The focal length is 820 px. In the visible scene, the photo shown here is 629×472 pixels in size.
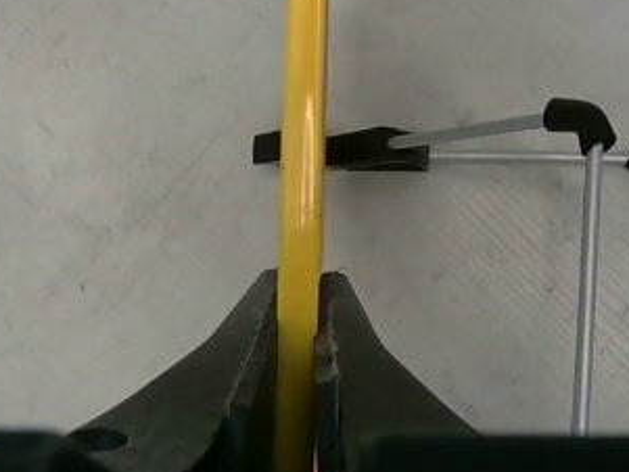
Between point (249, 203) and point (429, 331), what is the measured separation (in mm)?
97

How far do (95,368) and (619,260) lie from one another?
0.771ft

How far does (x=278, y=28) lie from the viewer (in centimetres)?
37.3

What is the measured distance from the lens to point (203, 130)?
0.376 meters

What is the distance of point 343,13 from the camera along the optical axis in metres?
0.367

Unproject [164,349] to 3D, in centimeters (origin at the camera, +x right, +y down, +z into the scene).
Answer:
(-6.7, 5.1, 37.2)

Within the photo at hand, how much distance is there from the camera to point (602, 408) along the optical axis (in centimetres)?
32.9

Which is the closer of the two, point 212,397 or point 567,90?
point 212,397

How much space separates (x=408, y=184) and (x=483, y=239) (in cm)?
4.0

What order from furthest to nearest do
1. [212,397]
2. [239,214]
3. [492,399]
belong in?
[239,214] > [492,399] > [212,397]

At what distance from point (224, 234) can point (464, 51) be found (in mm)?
134

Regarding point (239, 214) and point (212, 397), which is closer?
point (212, 397)

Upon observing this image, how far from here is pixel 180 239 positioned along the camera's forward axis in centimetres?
37.5

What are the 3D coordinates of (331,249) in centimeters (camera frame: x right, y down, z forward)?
(0.7, 0.6, 35.9)

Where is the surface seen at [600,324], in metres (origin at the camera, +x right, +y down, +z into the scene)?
(0.117, 0.036, 0.332)

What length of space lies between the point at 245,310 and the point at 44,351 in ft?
0.945

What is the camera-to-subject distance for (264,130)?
370 mm

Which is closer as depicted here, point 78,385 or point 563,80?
point 563,80

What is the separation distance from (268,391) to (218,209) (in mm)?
284

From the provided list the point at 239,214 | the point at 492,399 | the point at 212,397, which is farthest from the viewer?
the point at 239,214

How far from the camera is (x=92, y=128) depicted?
15.31 inches

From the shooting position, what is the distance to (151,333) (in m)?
0.374

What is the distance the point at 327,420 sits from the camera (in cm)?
8.3
